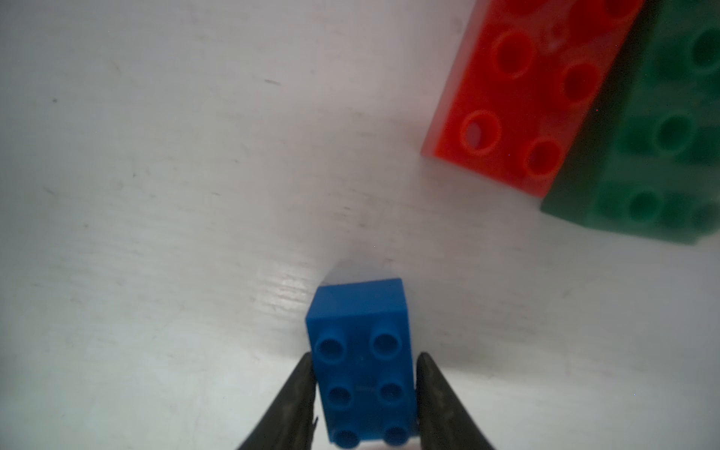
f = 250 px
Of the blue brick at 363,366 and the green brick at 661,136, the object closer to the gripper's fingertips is the blue brick.
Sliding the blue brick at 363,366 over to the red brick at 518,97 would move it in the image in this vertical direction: up.
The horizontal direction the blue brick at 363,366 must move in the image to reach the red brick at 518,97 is right.
